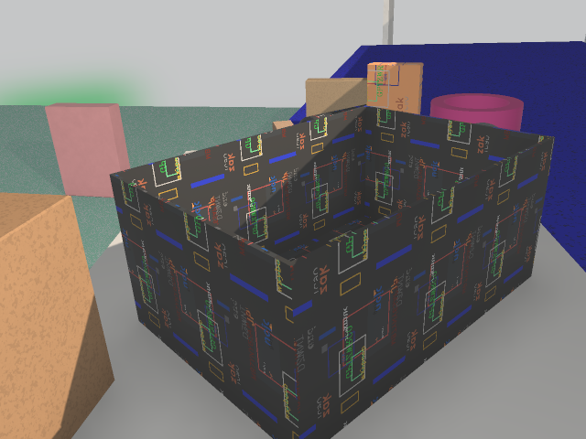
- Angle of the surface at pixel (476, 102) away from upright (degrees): 0
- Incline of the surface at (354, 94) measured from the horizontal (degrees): 90
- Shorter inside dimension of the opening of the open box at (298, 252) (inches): 6
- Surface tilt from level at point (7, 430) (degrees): 90
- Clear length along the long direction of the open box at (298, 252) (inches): 8
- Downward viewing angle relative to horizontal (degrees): 24
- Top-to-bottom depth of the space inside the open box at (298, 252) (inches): 4
